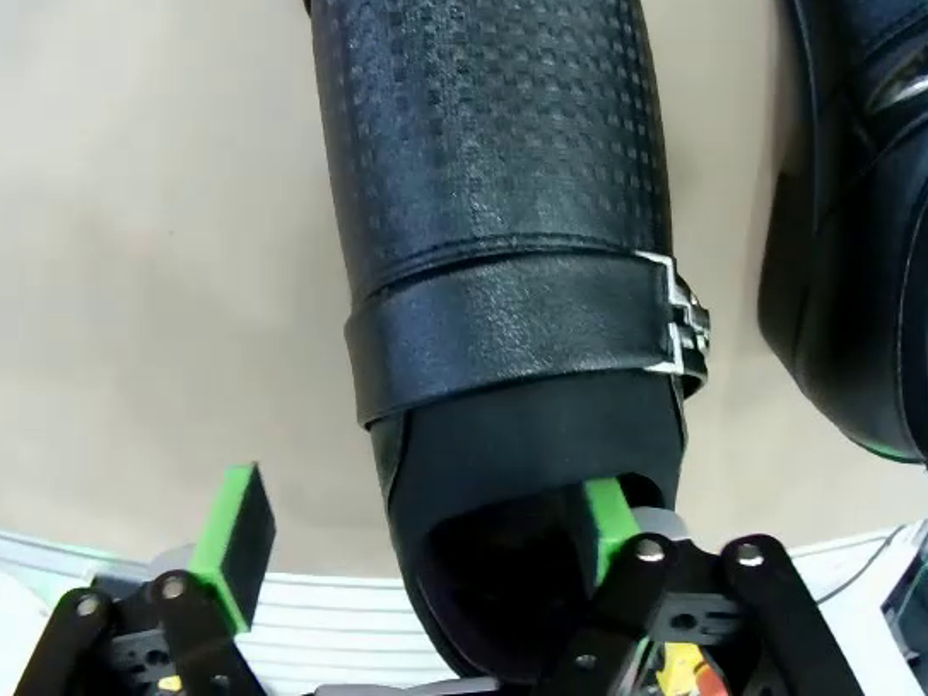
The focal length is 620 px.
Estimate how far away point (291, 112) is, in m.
0.171
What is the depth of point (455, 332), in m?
0.110
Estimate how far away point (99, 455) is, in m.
0.220
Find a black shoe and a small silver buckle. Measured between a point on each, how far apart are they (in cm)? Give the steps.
Black shoe: at (525, 332), depth ~ 10.8 cm
Small silver buckle: at (687, 329), depth ~ 11.9 cm
Offset across the image ~ 3.7 cm
Depth offset = 11.9 - 10.8 = 1.1 cm
Distance = sqrt(offset across the image**2 + depth offset**2) = sqrt(3.7**2 + 1.1**2) = 3.9 cm
